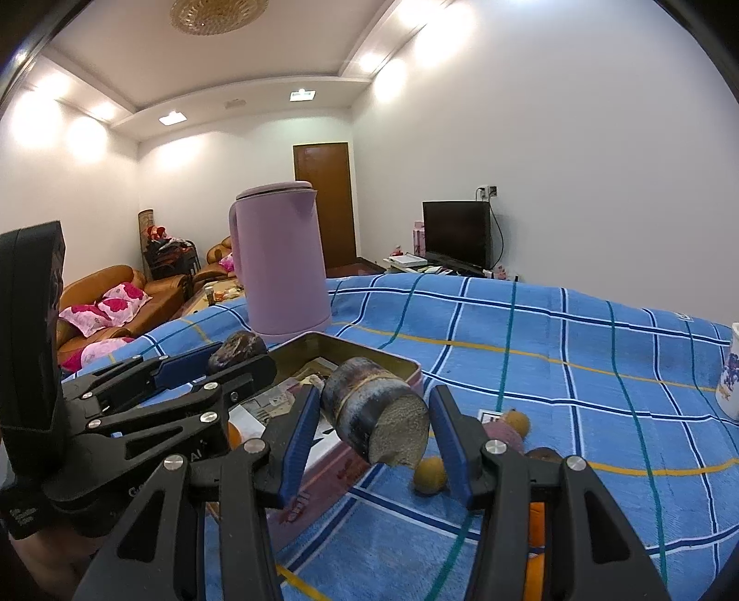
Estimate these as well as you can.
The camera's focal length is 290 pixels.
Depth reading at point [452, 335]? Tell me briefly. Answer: 0.366 meters from the camera.
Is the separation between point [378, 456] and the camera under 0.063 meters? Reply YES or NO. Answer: NO.
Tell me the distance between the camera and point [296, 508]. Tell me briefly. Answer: 0.136 meters or so.
